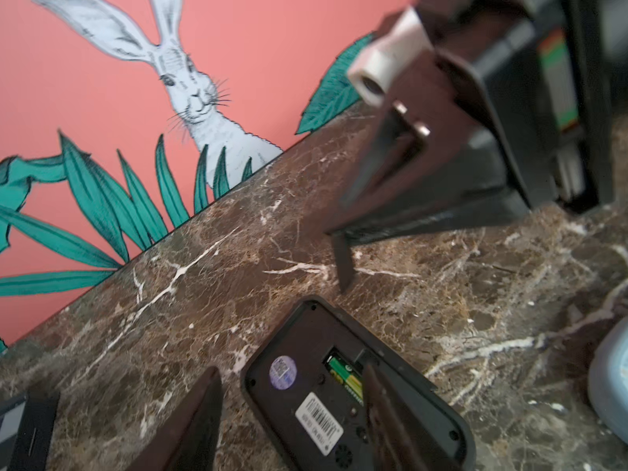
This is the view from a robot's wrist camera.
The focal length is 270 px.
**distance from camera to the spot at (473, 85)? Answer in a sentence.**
The depth of the spot at (473, 85) is 7.6 cm.

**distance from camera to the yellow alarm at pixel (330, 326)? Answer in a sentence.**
The depth of the yellow alarm at pixel (330, 326) is 22.7 cm.

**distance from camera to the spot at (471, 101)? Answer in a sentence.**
The depth of the spot at (471, 101) is 8.5 cm.

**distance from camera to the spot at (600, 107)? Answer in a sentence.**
The depth of the spot at (600, 107) is 8.3 cm.

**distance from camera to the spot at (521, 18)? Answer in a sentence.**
The depth of the spot at (521, 18) is 6.8 cm.

